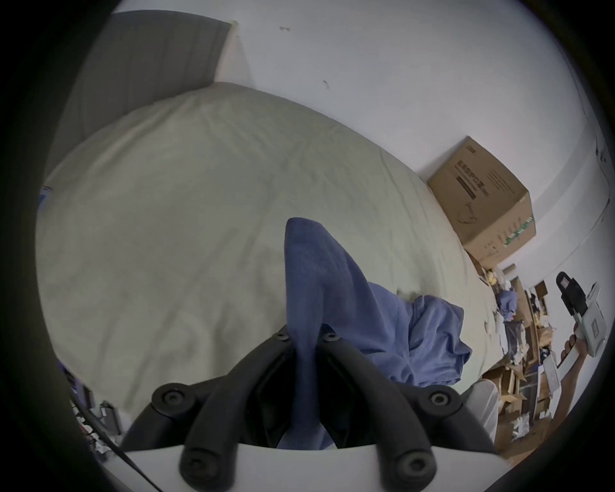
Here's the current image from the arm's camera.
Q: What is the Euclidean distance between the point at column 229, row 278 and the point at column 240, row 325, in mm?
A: About 55 mm
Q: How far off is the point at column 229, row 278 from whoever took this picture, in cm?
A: About 19.2 cm
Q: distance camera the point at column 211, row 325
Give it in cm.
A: About 15.6 cm
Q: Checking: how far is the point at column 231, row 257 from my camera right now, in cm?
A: About 20.6 cm
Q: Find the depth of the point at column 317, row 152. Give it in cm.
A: About 46.5 cm
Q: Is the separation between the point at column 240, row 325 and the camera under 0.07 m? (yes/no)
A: No
